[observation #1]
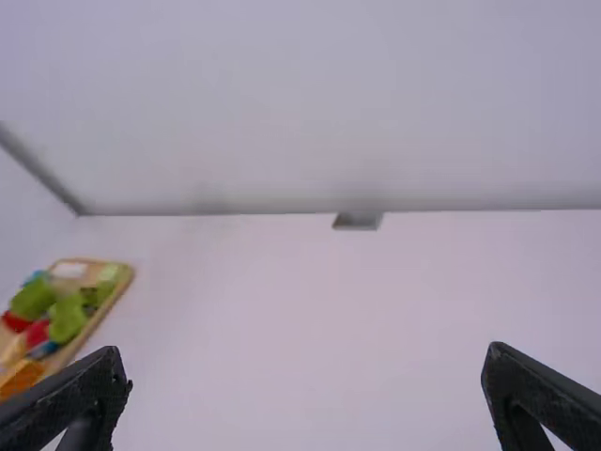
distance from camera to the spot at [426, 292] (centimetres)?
37

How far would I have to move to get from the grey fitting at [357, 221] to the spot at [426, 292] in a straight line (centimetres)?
15

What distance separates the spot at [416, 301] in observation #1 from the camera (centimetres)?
37

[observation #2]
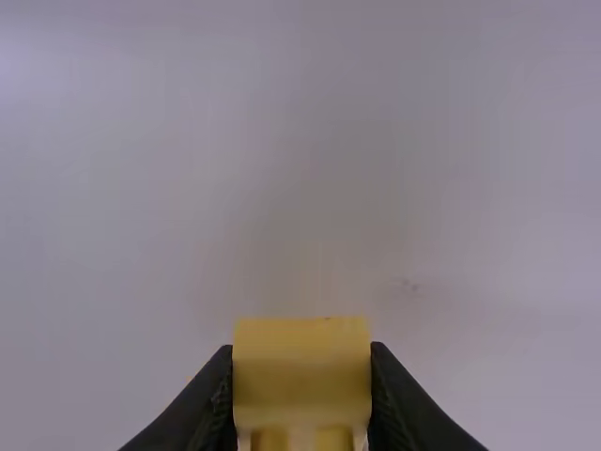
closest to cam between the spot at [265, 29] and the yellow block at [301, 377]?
yellow block at [301, 377]

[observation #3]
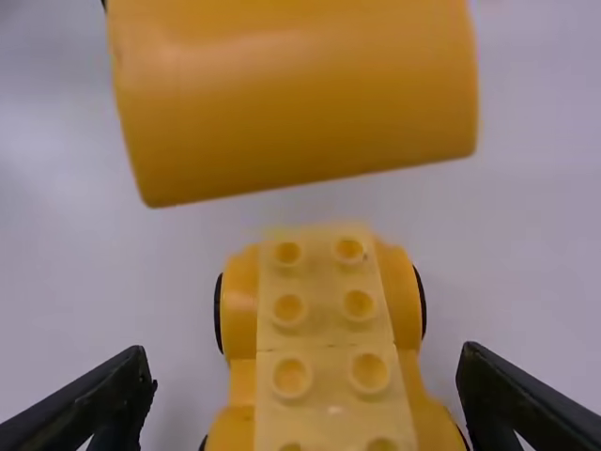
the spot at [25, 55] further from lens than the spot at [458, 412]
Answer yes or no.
Yes.

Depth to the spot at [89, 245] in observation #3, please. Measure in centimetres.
16

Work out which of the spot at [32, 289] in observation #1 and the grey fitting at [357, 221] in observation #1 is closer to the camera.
grey fitting at [357, 221] in observation #1

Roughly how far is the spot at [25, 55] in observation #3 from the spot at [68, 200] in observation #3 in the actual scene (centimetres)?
21

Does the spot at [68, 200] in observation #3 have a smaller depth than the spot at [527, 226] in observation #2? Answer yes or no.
No.

